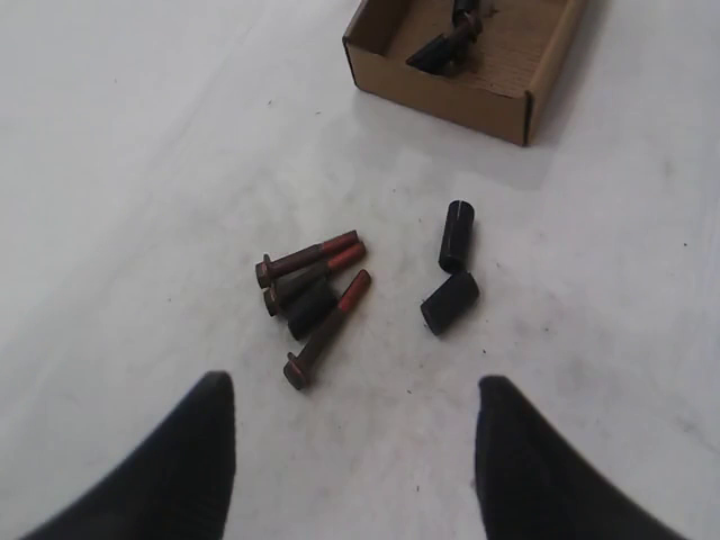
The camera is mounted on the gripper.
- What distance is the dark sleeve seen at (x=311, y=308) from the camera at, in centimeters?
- About 31.6 cm.
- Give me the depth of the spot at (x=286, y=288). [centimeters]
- About 32.4 cm.
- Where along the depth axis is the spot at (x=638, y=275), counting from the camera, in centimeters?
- About 29.5 cm.
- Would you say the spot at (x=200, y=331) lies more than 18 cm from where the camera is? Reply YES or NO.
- YES.
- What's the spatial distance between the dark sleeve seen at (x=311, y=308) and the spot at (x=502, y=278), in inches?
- About 4.4 in.
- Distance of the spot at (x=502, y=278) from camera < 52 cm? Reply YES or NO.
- YES.
